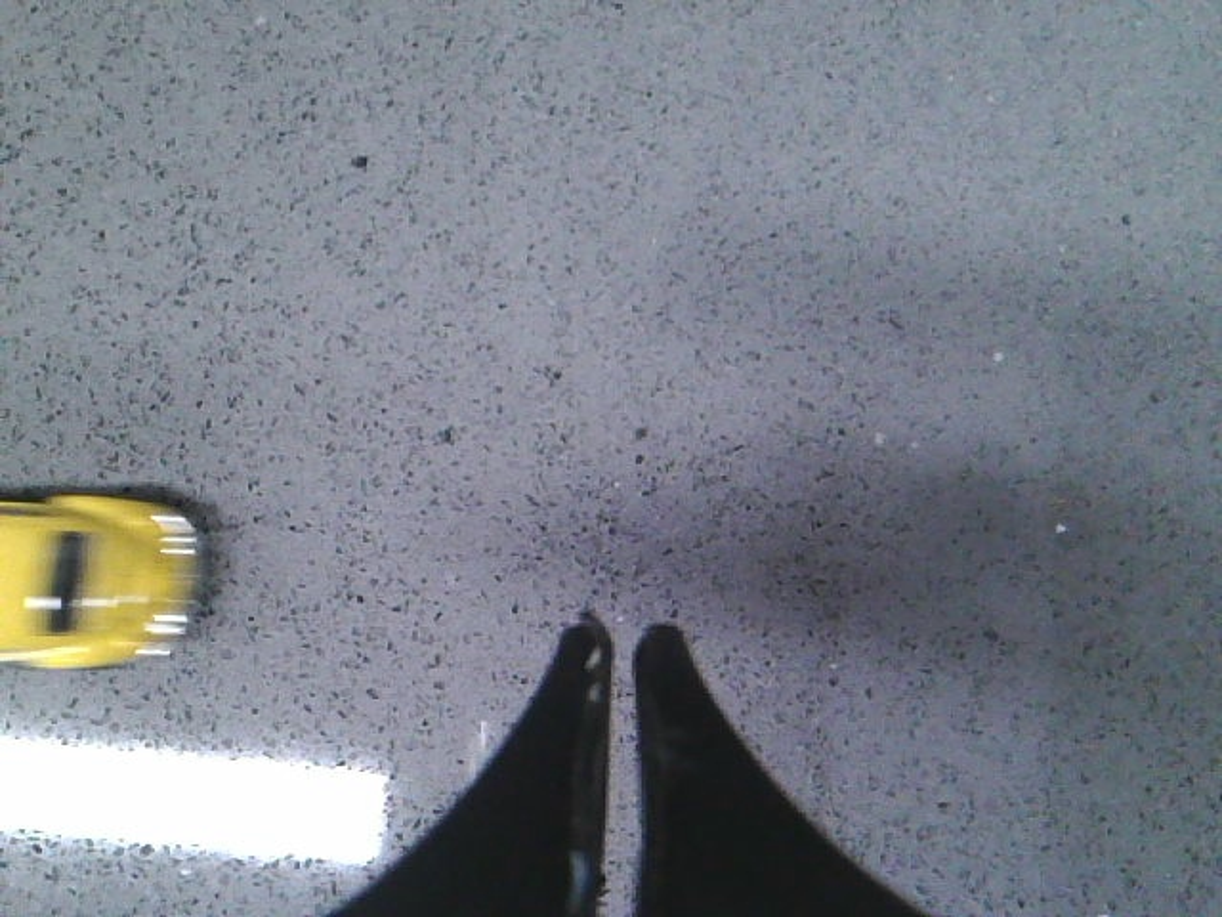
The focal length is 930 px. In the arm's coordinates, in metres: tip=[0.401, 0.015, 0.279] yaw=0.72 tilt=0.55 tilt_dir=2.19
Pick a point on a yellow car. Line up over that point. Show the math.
Yellow car: pixel (100, 572)
Going straight down, the gripper lands at: (587, 651)
Error right in the image ~ -0.127 m
Error up in the image ~ 0.026 m
Image right, in the arm's axes = (cos(yaw), sin(yaw)) = (cos(0.72), sin(0.72)) = (0.752, 0.659)
Image up, in the arm's axes = (-sin(yaw), cos(yaw)) = (-0.659, 0.752)
Move = error right * image right + error up * image up = -0.127 * (0.752, 0.659) + 0.026 * (-0.659, 0.752) = (-0.113, -0.064) m
Target = tip + move = (0.401, 0.015) + (-0.113, -0.064) = (0.288, -0.049) m
Distance to move = sqrt((-0.113)**2 + (-0.064)**2) = 0.130 m
Lined up before moving (within 0.02 m)? 0.130 >= 0.02, so no
